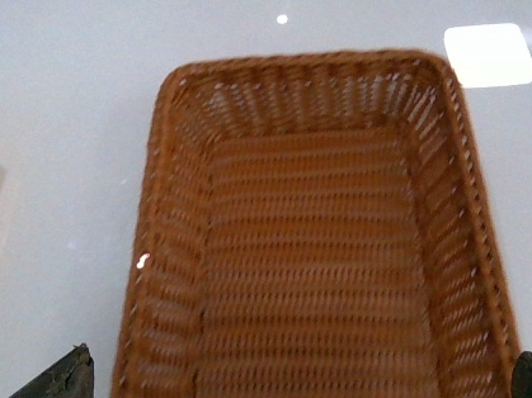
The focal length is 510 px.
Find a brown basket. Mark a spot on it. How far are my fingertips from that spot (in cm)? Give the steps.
Where the fingertips would meet: pixel (301, 365), depth: about 10.0 cm
Brown basket: pixel (319, 346), depth: about 36.6 cm
Ahead = object depth - fingertip depth = 36.6 - 10.0 = 26.6 cm
Right of the fingertips: about 3.4 cm
Down from the fingertips: about 4.6 cm
Distance = sqrt(ahead^2 + right^2 + down^2) = sqrt(26.6^2 + 3.4^2 + 4.6^2) = 27.2 cm
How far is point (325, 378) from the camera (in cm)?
35.3
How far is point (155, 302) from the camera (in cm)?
35.0
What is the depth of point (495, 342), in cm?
31.0
